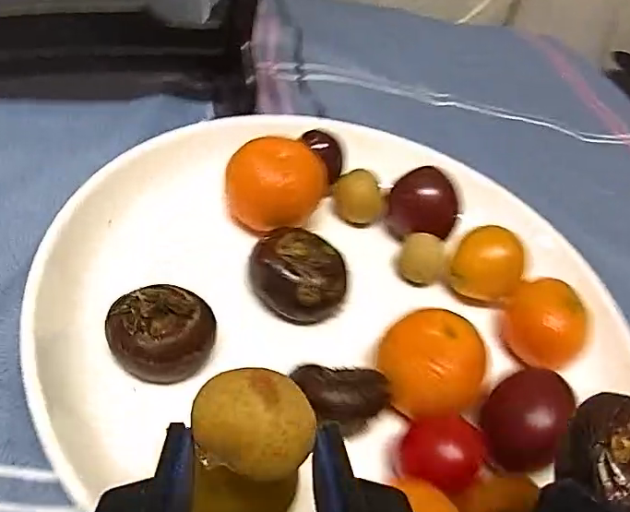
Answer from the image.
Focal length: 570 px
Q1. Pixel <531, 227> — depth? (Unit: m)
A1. I'd estimate 0.283 m.

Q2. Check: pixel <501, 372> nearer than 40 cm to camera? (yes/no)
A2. Yes.

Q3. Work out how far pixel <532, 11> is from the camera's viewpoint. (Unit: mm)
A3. Looks like 1057 mm.

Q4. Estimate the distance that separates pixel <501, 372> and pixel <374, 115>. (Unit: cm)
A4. That's roughly 21.3 cm.

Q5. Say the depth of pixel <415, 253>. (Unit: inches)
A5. Around 10.1 in.

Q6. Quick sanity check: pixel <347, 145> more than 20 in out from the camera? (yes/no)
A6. No.

